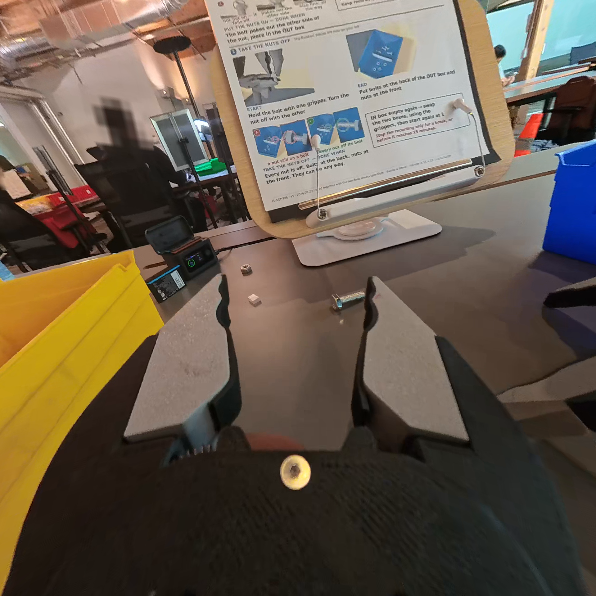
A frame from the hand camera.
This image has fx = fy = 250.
Between the point at (374, 21) and the point at (30, 53), the one closer to the camera is the point at (374, 21).
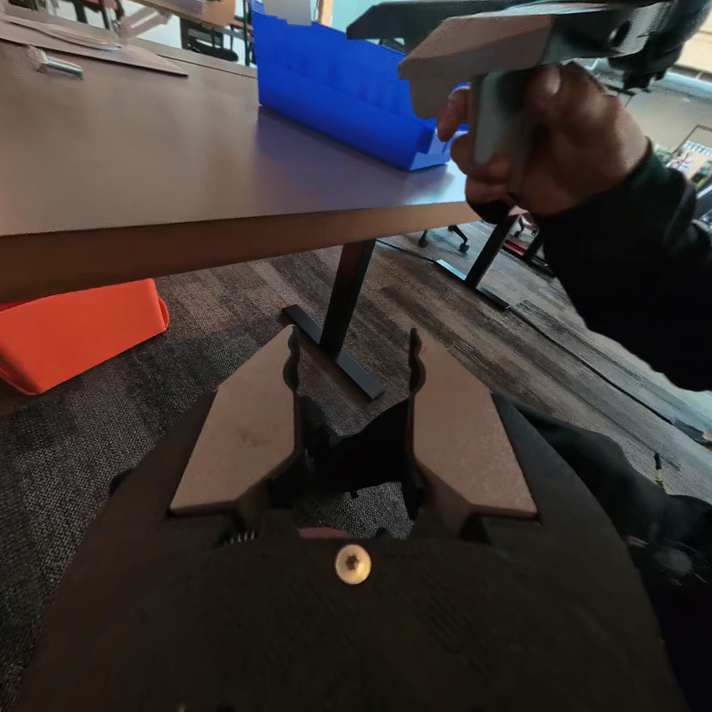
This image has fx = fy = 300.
Between the point at (643, 563) and the point at (698, 99), the one closer to the camera is the point at (643, 563).
